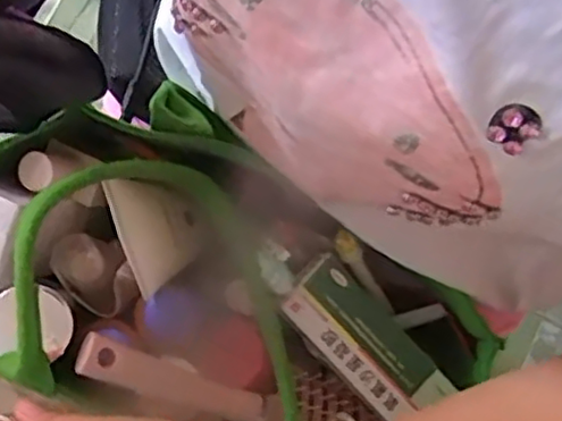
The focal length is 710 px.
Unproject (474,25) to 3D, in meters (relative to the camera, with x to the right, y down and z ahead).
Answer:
(0.060, -0.057, 0.227)

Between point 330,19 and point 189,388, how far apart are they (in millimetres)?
233

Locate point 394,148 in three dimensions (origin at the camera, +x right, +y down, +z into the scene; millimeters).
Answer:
(42, -23, 273)

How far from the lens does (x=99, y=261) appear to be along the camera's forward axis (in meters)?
0.43

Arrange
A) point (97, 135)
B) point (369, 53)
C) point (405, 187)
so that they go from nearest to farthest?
point (369, 53) → point (405, 187) → point (97, 135)

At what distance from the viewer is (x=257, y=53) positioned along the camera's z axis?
0.29 metres

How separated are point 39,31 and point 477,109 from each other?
0.703 feet

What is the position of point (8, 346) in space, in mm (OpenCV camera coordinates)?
(-152, 76, 387)

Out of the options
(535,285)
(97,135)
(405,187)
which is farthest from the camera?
(97,135)

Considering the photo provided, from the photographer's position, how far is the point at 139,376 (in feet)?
1.28

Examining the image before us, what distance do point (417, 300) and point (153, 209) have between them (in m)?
0.19

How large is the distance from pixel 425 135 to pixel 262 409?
0.728ft

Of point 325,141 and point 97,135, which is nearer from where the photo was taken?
point 325,141

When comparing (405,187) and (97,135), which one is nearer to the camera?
(405,187)

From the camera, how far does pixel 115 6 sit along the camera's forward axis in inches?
22.47

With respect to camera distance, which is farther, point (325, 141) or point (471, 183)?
point (325, 141)

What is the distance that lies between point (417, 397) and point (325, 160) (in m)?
0.20

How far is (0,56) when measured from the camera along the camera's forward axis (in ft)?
1.08

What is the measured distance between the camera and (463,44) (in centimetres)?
23.0

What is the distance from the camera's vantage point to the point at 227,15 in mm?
282

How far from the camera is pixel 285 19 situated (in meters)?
0.27

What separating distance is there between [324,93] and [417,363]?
227mm

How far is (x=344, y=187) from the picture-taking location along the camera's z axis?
32.9 centimetres
